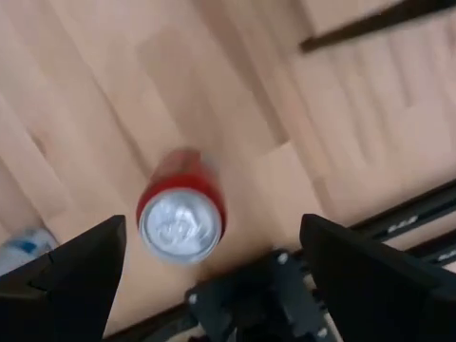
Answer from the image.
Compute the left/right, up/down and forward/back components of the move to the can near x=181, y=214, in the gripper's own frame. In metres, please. 0.016 to the left; 0.039 down; 0.082 forward
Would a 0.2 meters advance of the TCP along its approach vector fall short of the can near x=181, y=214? Nope
